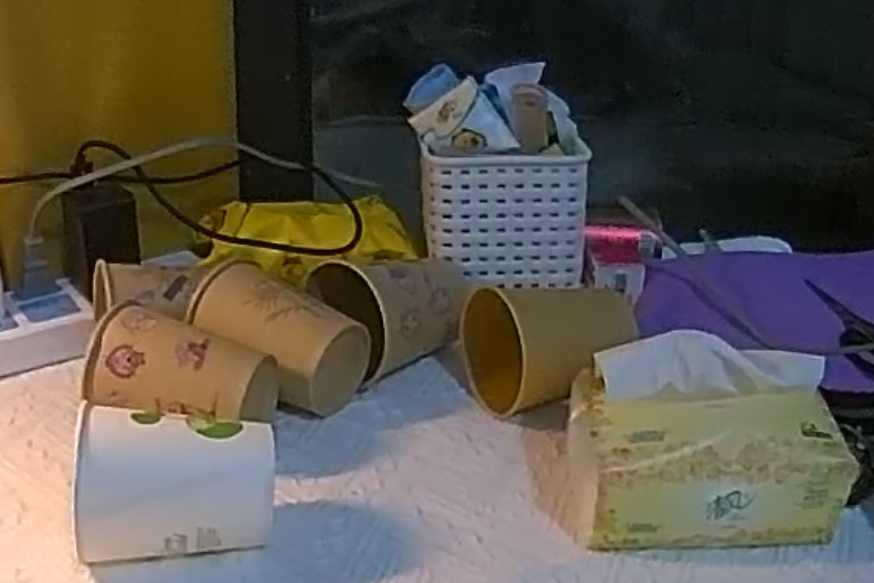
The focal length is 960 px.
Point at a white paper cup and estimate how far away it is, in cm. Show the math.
Position in the image: (161, 485)
Edges: (75, 486), (273, 486)
Apparent span = 273 - 75 = 198 px
Actual span ~ 8.0 cm
Distance from the camera = focal length * actual span / apparent span = 960 * 8.0 / 198 = 38.8 cm
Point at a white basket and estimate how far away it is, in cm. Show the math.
Position in the image: (499, 211)
Edges: (423, 211), (585, 214)
Apparent span = sqrt((585 - 423)**2 + (214 - 211)**2) = 162 px
Actual span ~ 9.9 cm
Distance from the camera = focal length * actual span / apparent span = 960 * 9.9 / 162 = 58.7 cm
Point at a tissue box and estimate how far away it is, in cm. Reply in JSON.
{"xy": [740, 465], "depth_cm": 37.7}
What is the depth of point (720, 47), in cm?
75.7
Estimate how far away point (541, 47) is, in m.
0.703
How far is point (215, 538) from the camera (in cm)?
39.7
